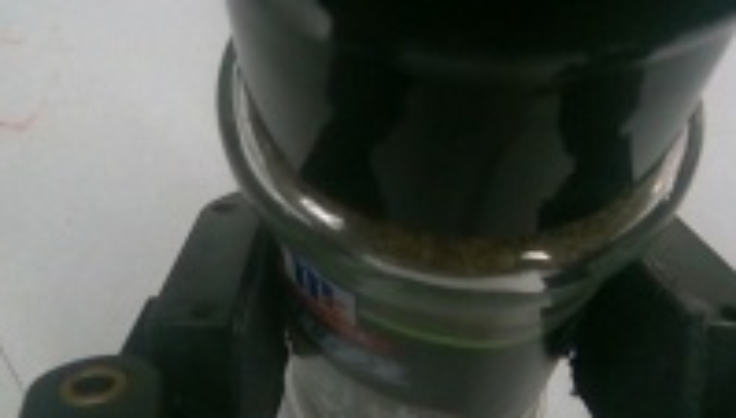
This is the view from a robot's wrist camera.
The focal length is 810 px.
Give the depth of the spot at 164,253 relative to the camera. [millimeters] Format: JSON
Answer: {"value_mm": 150}
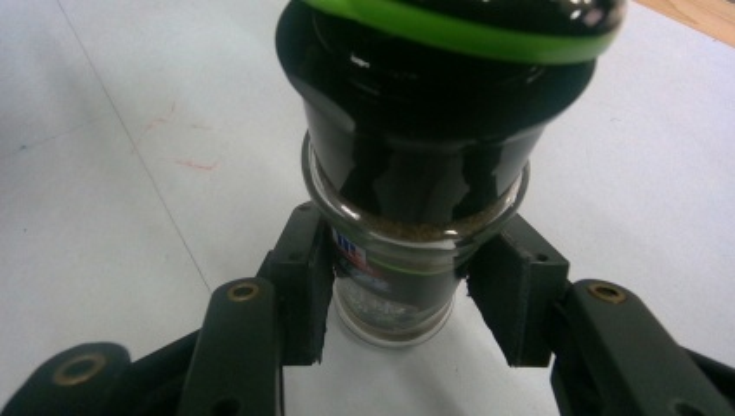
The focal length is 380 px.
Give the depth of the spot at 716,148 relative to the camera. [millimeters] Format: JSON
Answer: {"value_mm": 172}
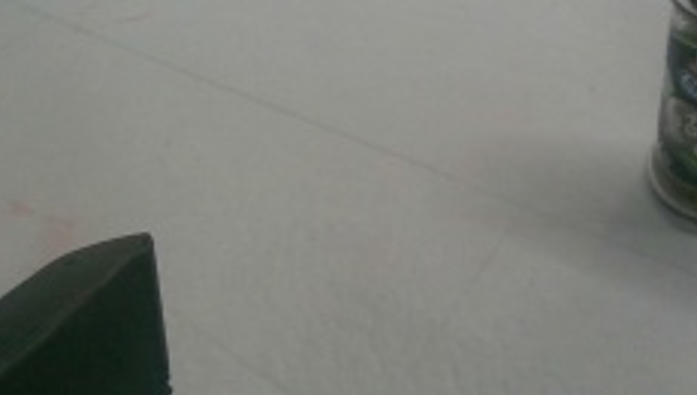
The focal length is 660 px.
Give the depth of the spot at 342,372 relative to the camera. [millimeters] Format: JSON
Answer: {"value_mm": 198}
